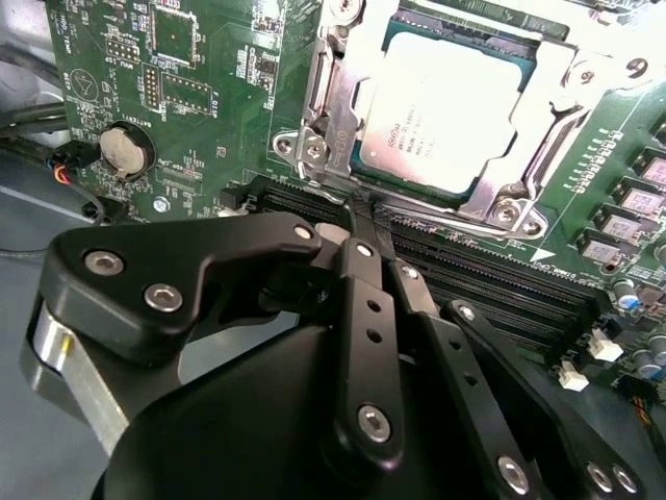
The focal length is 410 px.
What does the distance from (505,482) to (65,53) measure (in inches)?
7.58

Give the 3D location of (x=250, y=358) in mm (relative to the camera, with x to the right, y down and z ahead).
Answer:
(-14, 20, 73)

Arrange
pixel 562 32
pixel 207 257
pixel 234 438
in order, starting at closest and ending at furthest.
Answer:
pixel 234 438 < pixel 207 257 < pixel 562 32

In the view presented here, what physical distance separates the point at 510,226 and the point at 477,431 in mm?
91

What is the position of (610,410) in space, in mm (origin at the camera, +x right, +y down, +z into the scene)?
(118, 69, 172)

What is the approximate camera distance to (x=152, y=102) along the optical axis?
158 mm

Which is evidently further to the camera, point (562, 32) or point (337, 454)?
point (562, 32)

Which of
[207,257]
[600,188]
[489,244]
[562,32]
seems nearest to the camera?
[207,257]

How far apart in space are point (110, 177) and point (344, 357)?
0.16 metres

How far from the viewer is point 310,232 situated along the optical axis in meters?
0.11

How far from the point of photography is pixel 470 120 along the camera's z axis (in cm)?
12.4

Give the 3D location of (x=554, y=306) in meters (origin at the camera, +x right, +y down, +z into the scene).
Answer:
(0.087, 0.023, 0.160)

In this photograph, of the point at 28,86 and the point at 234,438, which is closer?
the point at 234,438

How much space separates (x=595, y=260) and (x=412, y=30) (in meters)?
0.10

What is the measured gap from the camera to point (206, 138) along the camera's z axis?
6.31 inches

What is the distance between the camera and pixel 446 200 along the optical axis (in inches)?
5.71

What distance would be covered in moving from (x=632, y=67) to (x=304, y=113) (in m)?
0.10

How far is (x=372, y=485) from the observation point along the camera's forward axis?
61 millimetres

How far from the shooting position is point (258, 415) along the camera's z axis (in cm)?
6.4

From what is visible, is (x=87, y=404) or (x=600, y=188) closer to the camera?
(x=87, y=404)

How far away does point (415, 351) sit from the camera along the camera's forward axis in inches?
3.85

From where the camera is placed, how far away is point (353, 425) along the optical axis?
0.06 meters
